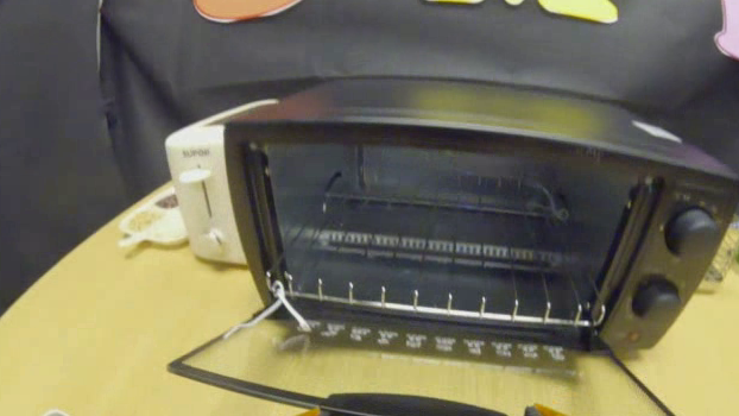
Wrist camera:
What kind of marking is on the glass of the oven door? A row of small white printed symbols or text
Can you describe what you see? A black toaster oven with its glass door open sits on a light wooden table beside a white toaster, with a dark cloth behind them.
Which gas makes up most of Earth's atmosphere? Nitrogen
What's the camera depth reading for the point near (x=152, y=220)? The image puts the point near (x=152, y=220) at a depth of 18.9 in.
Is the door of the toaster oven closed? No, the toaster oven's door is hanging open.
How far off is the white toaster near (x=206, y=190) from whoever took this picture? Seen from the camera, the white toaster near (x=206, y=190) lies at a depth of 13.9 in.
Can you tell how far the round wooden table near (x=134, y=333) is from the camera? The round wooden table near (x=134, y=333) lies at roughly 12.1 in from the camera.
